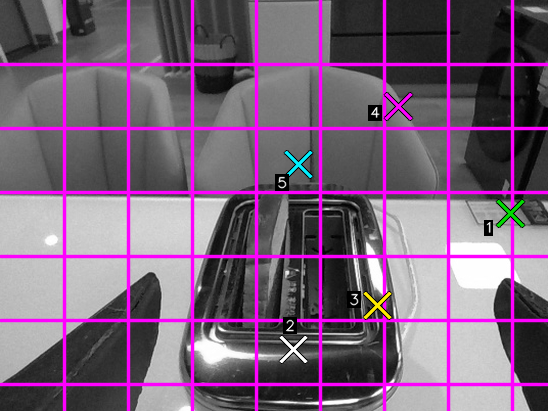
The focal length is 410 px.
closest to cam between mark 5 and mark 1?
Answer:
Mark 1 is the nearer one.
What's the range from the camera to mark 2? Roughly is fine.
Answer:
About 27 cm from the camera.
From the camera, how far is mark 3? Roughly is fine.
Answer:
30 cm.
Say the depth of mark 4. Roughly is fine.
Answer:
Estimated at 86 cm.
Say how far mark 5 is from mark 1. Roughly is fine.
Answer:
I get 44 cm.
